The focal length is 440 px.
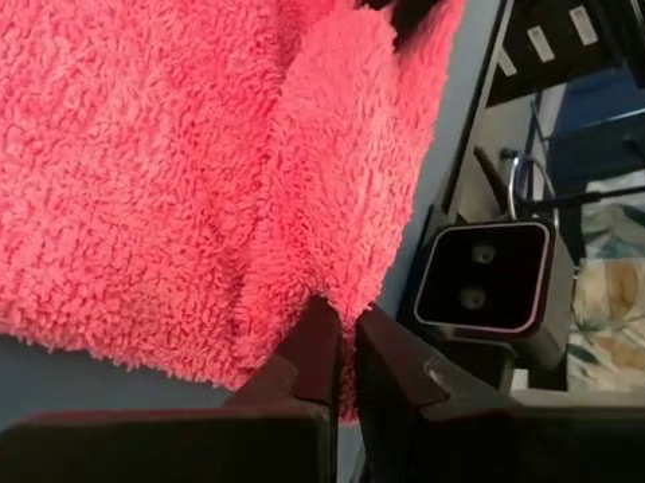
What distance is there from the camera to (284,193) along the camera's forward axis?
0.363 ft

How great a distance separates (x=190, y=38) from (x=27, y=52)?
0.137 ft

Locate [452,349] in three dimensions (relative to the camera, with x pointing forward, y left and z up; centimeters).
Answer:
(16.4, -4.8, -4.0)

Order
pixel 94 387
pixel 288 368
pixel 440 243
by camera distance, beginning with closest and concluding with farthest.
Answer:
1. pixel 288 368
2. pixel 94 387
3. pixel 440 243

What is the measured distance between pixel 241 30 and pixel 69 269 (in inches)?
3.23

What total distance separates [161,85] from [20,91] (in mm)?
33

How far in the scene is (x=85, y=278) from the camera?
0.098 meters

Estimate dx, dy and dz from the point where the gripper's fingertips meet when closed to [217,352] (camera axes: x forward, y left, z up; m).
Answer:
(0.006, 0.034, -0.010)

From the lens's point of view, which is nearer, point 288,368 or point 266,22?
point 288,368

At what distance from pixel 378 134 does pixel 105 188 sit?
0.222 feet

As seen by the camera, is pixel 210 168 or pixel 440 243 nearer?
pixel 210 168

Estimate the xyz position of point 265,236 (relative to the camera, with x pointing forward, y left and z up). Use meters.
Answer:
(0.112, 0.015, 0.001)

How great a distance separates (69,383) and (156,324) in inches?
0.92

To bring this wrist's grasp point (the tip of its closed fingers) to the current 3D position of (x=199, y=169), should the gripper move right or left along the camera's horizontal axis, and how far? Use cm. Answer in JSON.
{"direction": "left", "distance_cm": 3.9}

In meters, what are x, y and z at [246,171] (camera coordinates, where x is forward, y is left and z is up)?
(0.124, 0.022, 0.020)

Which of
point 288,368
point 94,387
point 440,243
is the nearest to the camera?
point 288,368

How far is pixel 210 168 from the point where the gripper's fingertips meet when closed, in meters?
0.055

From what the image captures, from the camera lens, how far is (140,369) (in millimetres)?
108

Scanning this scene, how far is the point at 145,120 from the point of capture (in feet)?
0.363

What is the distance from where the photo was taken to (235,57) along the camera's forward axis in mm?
126

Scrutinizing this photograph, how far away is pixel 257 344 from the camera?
10.8 centimetres

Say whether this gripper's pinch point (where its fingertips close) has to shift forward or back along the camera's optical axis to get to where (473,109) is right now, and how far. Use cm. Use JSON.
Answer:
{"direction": "forward", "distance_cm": 11.2}

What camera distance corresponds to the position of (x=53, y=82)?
0.096 metres

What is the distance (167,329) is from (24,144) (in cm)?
5.4

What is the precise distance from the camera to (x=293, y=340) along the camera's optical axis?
0.080 metres

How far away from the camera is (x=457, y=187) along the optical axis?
0.203 meters
